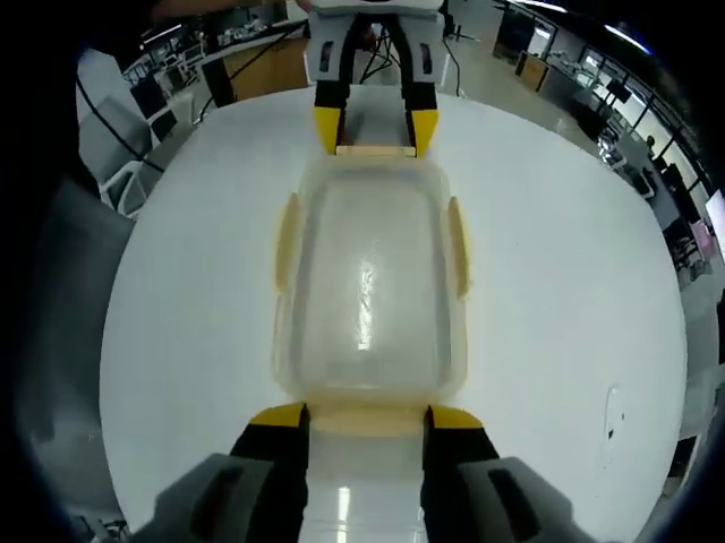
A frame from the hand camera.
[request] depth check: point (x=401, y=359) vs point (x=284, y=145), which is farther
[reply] That would be point (x=284, y=145).
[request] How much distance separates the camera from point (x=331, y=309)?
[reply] The depth is 150 mm.
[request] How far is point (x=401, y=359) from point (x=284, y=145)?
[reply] Approximately 252 mm.
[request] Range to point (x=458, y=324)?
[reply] It's 155 mm away.
